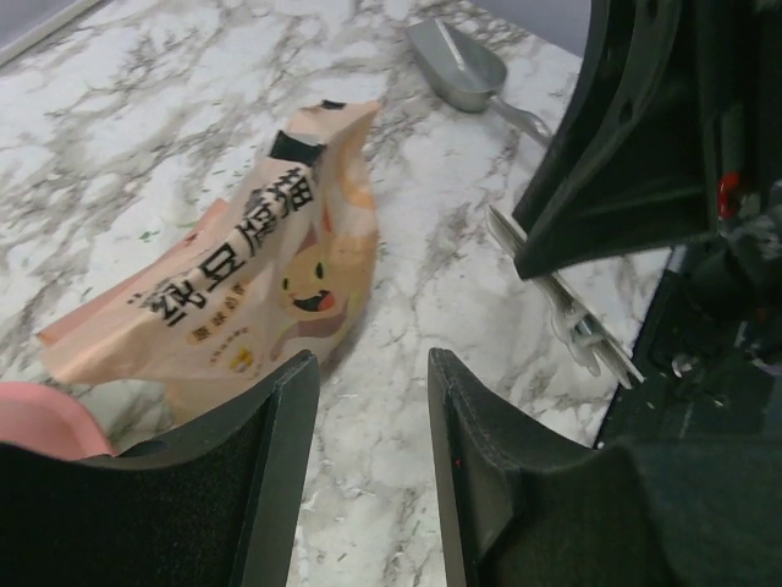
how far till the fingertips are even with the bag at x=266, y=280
11.4 centimetres
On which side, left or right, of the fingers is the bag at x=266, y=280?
left
